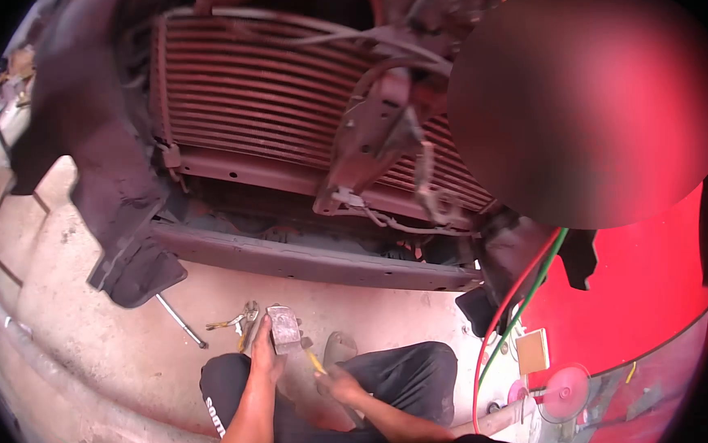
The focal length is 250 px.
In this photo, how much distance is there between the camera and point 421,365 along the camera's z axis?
525mm

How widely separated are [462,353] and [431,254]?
76.4 cm

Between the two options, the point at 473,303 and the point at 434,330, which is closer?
the point at 473,303

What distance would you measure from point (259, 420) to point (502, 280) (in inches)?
23.61

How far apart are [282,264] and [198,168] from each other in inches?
9.12

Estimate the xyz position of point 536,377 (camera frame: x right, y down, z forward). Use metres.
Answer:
(1.218, 0.991, 1.044)

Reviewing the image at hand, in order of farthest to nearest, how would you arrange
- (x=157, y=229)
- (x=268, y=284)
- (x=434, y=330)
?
(x=434, y=330), (x=268, y=284), (x=157, y=229)

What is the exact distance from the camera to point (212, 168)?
0.355 metres

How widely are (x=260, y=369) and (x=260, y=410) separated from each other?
84 mm

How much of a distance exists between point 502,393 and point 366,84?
161.1 cm

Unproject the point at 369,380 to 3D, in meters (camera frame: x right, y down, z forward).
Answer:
(0.049, 0.437, 0.582)

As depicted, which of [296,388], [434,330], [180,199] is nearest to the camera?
[180,199]

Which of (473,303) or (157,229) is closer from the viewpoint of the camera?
(157,229)

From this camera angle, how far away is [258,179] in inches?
15.02

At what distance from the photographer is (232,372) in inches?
15.16

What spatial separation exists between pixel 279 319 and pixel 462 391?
3.488ft

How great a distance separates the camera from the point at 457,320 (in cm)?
117.5

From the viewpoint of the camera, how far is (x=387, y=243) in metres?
0.775

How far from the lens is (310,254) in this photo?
42.9 centimetres

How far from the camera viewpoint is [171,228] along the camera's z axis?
35.2 centimetres

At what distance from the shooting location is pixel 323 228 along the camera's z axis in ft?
2.339

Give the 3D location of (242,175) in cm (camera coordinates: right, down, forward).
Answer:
(-18.2, -7.8, 37.6)

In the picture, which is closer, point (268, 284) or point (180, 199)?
point (180, 199)
